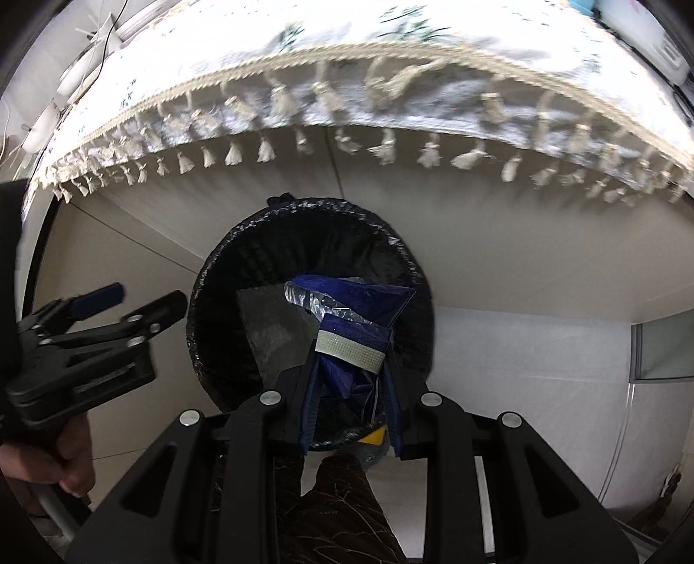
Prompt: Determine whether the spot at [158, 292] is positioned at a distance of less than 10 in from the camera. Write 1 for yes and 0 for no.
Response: 0

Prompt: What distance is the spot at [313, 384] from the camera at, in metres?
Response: 0.089 m.

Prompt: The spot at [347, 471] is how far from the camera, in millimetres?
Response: 564 mm.

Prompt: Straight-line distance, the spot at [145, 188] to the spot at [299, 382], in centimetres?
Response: 39.1 cm.

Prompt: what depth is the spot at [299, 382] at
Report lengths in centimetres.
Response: 8.8 cm.

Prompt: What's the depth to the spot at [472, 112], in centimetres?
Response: 12.0 cm.

